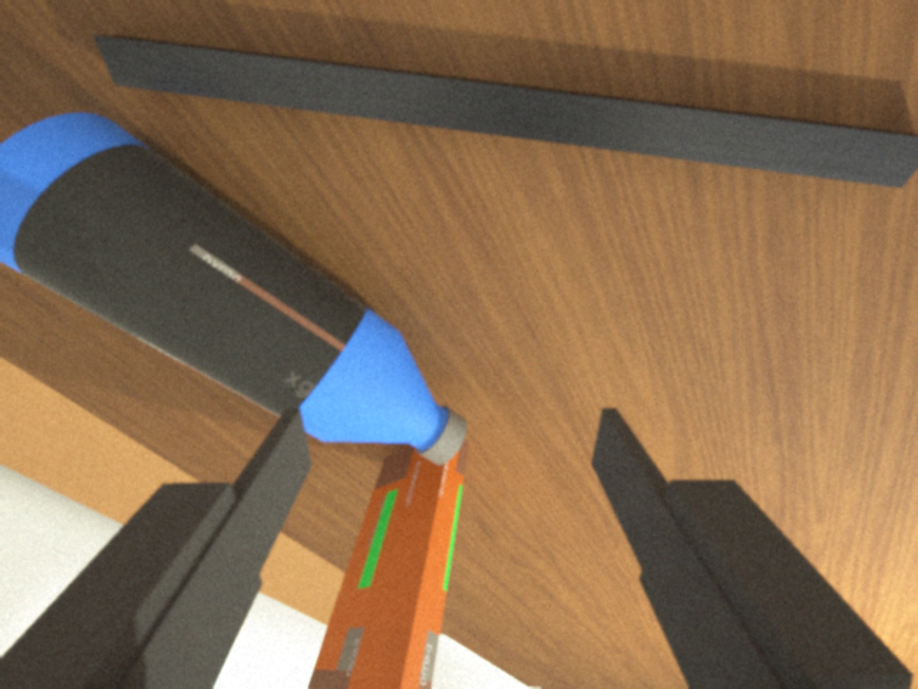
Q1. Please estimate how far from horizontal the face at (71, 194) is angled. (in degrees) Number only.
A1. 51

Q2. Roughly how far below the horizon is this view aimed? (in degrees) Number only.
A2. 49

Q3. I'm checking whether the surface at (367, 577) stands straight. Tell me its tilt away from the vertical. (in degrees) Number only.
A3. 0

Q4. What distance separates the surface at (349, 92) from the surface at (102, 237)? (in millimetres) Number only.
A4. 97

